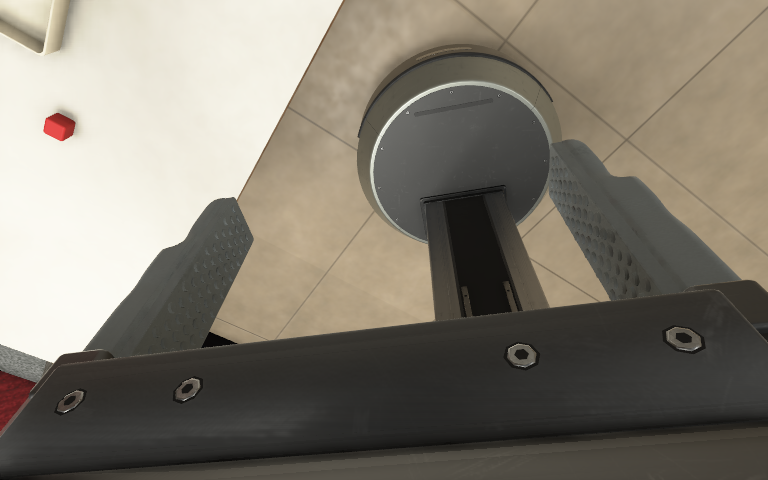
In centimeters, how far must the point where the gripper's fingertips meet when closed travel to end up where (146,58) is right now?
49.1

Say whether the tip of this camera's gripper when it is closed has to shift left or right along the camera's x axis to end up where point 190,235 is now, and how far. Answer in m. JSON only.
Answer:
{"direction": "left", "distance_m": 0.064}

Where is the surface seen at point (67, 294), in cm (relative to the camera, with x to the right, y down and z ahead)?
(-54.8, 9.4, 72.8)

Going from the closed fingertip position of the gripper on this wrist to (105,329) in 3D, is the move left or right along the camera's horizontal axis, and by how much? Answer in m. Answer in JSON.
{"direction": "left", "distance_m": 0.070}

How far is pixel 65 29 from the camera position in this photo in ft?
1.587

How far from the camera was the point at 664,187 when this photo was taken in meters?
1.390

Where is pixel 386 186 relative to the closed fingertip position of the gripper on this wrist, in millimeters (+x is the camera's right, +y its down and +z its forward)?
(5, -128, 981)

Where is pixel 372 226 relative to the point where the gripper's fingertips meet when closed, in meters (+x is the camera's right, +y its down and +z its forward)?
(-0.043, -0.032, 1.363)

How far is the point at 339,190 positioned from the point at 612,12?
92.6cm

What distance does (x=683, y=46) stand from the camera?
1145 millimetres

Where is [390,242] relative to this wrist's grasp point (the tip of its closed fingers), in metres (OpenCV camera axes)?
(0.022, 0.025, 1.401)

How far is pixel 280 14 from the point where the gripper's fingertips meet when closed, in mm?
411

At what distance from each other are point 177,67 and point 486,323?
55.8 centimetres

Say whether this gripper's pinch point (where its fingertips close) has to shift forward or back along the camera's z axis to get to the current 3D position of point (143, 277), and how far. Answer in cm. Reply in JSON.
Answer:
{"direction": "back", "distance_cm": 3.2}

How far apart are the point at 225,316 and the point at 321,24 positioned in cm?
157.2

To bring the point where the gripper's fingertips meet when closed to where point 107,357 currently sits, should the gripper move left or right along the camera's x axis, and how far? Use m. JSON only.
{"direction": "left", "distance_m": 0.062}

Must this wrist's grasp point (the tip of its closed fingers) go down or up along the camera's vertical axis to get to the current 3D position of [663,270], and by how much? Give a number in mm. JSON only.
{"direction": "down", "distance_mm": 22}

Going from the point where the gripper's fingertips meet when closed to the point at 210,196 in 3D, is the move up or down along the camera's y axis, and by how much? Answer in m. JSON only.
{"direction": "up", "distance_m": 0.047}

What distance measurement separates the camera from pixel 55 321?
76.9 cm

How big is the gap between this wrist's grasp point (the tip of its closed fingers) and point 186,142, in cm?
49.9
